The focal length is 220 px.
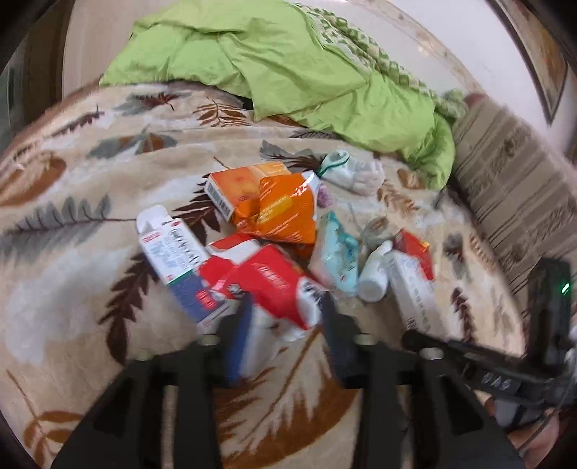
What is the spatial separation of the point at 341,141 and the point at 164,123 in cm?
39.7

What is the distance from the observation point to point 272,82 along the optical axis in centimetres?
36.8

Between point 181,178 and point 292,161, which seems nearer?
point 181,178

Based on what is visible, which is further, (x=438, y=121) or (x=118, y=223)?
(x=438, y=121)

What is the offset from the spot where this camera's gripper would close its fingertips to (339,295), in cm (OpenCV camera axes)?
(4.6, 1.3, 5.7)

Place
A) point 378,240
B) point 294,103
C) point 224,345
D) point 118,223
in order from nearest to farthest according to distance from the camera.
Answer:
point 224,345 → point 118,223 → point 378,240 → point 294,103

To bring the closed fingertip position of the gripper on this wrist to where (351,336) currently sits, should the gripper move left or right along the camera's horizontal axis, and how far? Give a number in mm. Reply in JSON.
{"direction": "right", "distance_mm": 26}

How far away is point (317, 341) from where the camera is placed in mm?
157

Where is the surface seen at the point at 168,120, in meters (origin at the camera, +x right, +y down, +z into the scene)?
(-0.201, -0.202, 0.295)

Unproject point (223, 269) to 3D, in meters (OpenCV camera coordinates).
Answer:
(-0.040, 0.018, 0.133)

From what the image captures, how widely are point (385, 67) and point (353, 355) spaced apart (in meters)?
0.837

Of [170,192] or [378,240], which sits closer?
[170,192]

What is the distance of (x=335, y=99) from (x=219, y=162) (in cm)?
38.8

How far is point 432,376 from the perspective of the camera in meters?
0.052

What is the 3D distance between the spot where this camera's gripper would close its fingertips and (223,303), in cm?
3.8

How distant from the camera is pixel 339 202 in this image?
11.82 inches

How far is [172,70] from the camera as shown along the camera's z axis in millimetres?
323

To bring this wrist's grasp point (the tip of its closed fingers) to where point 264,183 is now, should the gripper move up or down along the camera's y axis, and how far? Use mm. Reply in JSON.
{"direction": "up", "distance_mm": 83}

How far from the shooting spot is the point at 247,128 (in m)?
0.332

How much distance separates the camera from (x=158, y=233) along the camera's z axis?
5.57 inches

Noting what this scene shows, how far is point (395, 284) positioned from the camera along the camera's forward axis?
18.8cm

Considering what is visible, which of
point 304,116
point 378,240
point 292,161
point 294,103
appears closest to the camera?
point 378,240

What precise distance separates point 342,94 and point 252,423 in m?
0.607

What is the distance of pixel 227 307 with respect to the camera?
119 mm

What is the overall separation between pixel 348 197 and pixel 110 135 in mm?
384

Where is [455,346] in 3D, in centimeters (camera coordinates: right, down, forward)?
(12.2, 7.8, 11.3)

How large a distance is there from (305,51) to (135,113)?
0.380 metres
